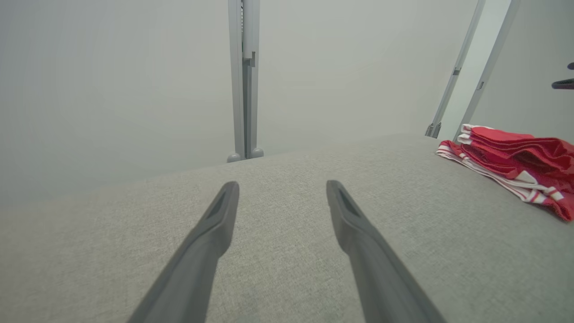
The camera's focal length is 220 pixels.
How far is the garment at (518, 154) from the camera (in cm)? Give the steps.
Real size ≈ 7.9 cm
Endpoints: (503, 187), (528, 134)
Size in pixels = √((528 - 503)² + (187 - 134)²) = 59 px
Distance from the camera = focal length · real size / size in pixels = 220 · 7.9 / 59 = 29.5 cm
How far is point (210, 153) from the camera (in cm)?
58.2
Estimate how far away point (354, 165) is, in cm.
32.8
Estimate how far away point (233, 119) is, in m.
0.580
